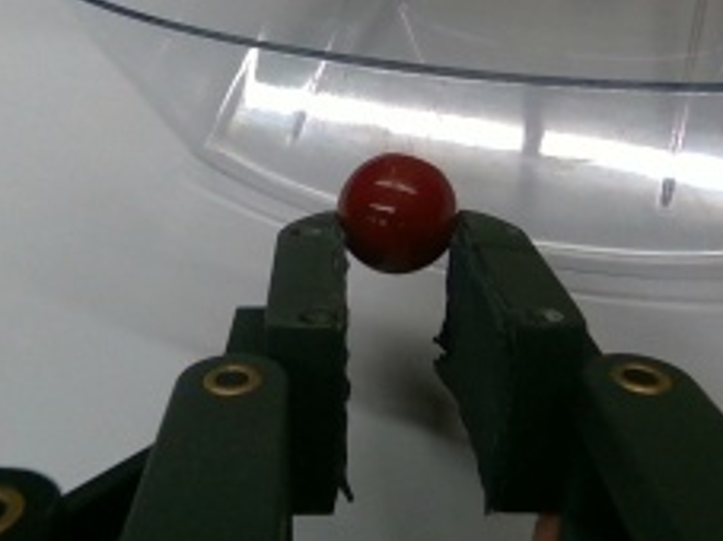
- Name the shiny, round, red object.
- A red ball
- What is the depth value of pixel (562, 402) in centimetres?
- Roughly 7.2 centimetres
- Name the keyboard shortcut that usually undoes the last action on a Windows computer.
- Ctrl+Z
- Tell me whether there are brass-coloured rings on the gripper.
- Yes, there are.
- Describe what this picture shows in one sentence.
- A dark two-fingered gripper holds a shiny red ball above a pale surface, with a clear plastic container behind it.
